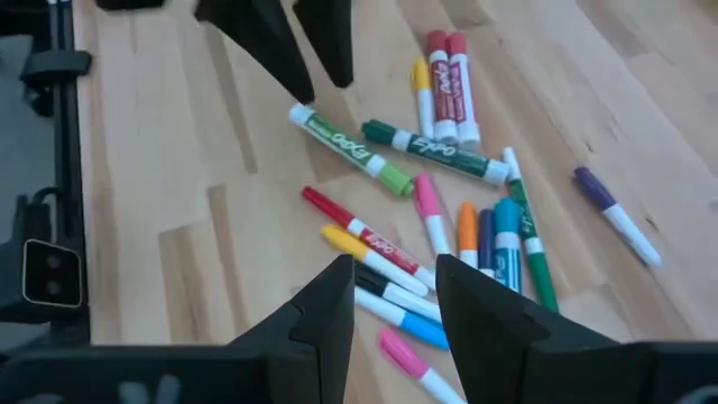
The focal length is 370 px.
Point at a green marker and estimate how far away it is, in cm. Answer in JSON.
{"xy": [367, 161], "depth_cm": 28.9}
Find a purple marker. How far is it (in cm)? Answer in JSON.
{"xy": [595, 190], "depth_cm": 28.3}
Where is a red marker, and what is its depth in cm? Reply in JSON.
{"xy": [389, 251], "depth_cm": 26.6}
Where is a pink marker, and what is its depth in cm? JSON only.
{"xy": [399, 355], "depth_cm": 24.0}
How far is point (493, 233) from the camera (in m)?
0.269
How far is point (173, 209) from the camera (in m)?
0.291
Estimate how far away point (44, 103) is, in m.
0.334
